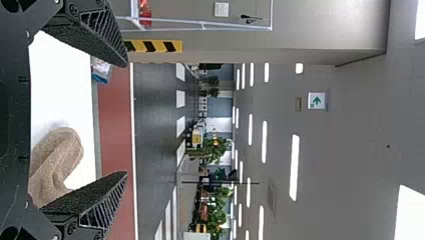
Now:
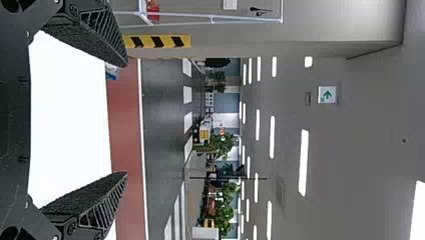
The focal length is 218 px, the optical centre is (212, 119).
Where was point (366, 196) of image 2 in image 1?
[353, 200]
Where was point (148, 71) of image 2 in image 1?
[140, 75]
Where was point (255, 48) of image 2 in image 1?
[247, 54]
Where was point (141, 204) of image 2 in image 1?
[131, 209]
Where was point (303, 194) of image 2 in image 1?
[294, 198]
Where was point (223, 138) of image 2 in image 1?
[215, 142]
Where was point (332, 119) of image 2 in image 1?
[321, 124]
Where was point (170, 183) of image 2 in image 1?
[162, 187]
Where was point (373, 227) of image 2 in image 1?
[360, 231]
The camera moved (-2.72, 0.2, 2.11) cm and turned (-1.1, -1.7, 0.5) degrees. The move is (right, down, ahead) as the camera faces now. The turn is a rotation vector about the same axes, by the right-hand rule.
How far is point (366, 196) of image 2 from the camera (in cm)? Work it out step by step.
Match in image 1: (353, 200)
Lens distortion: small
Corrected for the turn = (353, 200) rotated by (1.1, 1.7, -0.5) degrees = (362, 196)
Parallax in x = 362 - 366 = -4 px, too small to triangulate
Depth: about 238.6 cm
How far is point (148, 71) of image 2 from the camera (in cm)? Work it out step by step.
Match in image 1: (140, 75)
Lens distortion: small
Corrected for the turn = (140, 75) rotated by (1.1, 1.7, -0.5) degrees = (146, 72)
Parallax in x = 146 - 148 = -2 px, too small to triangulate
Depth: about 337.3 cm
